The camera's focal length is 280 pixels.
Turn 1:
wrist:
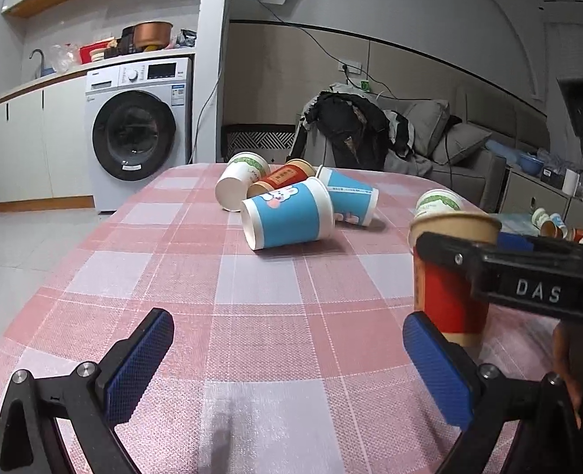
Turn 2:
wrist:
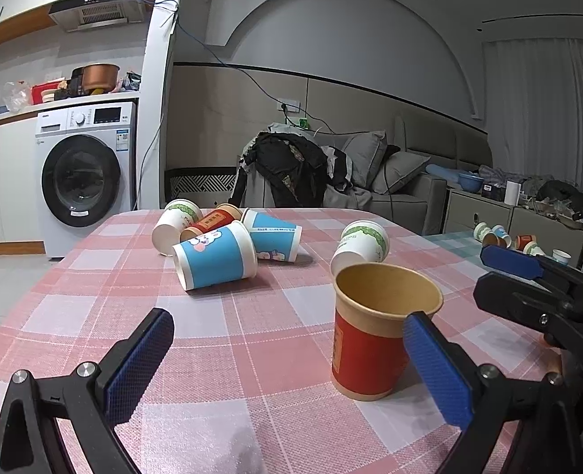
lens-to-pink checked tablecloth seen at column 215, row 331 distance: 25.5 centimetres
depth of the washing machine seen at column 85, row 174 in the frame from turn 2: 133.3 centimetres
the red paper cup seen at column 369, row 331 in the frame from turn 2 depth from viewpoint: 15.3 centimetres
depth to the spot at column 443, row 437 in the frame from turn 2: 13.5 centimetres
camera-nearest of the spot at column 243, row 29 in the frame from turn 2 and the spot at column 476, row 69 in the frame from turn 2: The spot at column 243, row 29 in the frame from turn 2
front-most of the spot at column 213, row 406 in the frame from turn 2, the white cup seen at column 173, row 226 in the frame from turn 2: The spot at column 213, row 406 in the frame from turn 2
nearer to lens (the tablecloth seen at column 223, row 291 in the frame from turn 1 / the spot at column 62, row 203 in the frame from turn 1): The tablecloth seen at column 223, row 291 in the frame from turn 1
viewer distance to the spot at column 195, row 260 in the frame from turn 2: 31.2 centimetres
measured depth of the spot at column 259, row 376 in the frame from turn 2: 20.3 centimetres
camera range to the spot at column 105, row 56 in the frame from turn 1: 131.9 centimetres
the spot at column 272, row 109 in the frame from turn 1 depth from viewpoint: 191.1 centimetres
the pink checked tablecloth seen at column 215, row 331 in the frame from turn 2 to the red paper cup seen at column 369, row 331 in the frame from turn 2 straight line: 16.3 centimetres
